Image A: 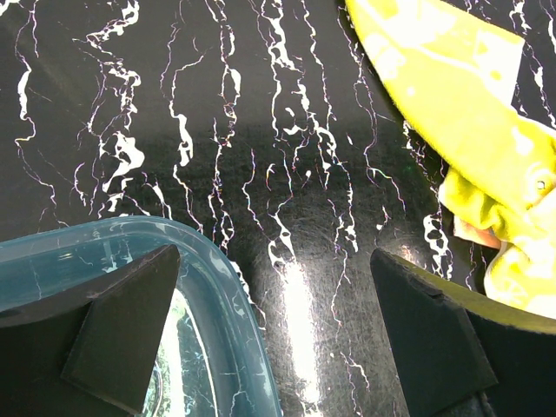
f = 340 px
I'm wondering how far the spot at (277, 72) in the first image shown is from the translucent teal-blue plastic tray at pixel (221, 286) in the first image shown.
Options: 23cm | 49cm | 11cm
23cm
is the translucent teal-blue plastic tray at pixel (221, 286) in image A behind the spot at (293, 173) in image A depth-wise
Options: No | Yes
No
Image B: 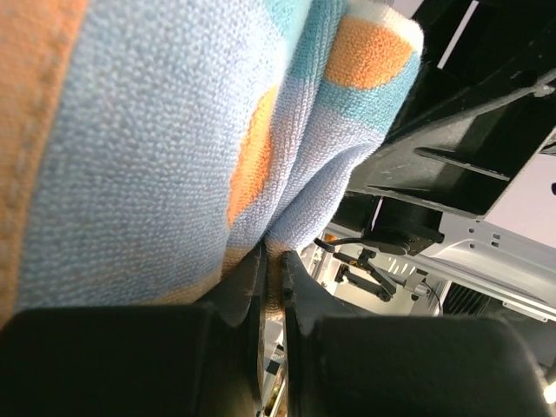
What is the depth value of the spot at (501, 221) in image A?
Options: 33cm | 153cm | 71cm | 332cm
33cm
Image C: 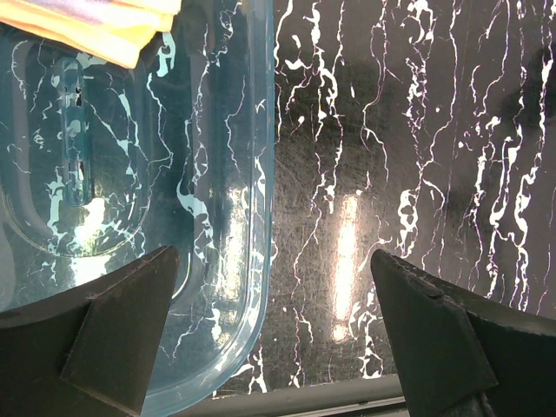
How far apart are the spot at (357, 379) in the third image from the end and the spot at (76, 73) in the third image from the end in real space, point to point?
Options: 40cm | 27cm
40cm
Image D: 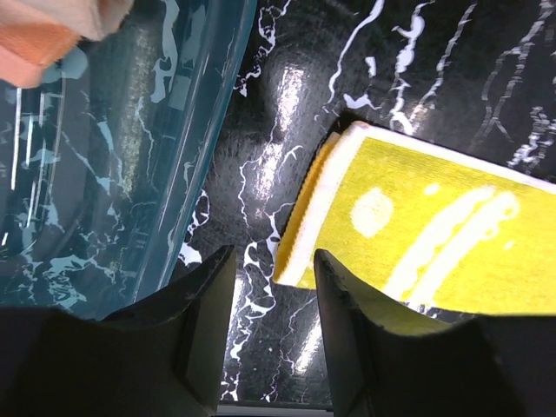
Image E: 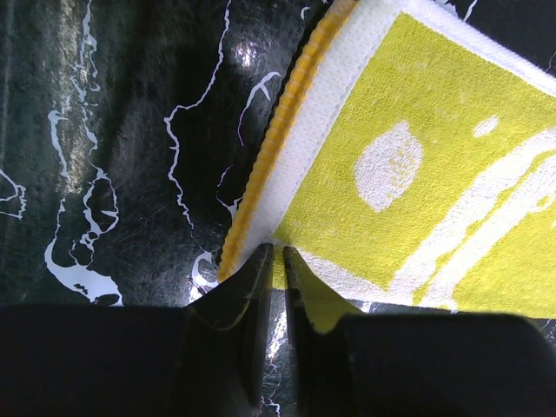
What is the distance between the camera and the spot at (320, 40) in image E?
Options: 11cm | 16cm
11cm
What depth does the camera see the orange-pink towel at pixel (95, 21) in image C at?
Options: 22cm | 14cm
22cm
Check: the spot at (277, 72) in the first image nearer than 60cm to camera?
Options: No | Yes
Yes
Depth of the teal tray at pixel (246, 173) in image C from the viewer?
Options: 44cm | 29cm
29cm
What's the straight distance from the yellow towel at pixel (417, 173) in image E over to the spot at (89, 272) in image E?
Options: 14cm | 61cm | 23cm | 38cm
14cm
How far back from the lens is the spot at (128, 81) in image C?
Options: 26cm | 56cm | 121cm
26cm
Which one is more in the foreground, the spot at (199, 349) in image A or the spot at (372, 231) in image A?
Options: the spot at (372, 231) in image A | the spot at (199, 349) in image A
the spot at (199, 349) in image A
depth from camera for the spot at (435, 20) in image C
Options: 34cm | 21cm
34cm
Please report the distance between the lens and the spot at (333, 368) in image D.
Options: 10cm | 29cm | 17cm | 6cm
10cm
